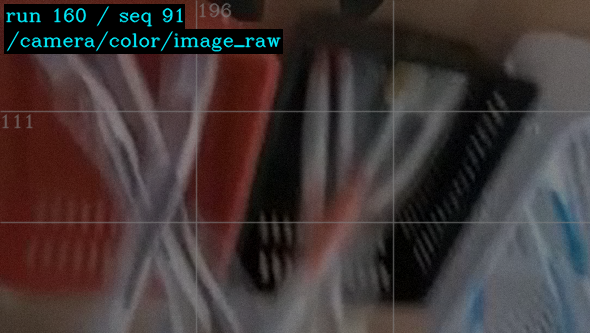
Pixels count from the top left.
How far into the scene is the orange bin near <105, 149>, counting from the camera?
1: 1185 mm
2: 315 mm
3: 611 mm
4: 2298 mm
2

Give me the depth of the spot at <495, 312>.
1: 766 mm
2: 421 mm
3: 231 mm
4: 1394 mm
2

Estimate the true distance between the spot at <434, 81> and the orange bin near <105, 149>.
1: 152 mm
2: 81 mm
1

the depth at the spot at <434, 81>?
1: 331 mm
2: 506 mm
1

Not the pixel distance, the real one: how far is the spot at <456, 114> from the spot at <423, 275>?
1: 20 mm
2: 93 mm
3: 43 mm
2

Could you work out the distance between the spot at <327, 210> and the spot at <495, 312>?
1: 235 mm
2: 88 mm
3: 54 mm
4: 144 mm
4

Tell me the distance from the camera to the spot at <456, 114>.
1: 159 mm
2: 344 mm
2

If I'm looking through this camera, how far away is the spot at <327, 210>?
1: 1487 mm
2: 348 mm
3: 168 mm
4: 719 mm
2

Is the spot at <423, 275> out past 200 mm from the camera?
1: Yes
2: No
1

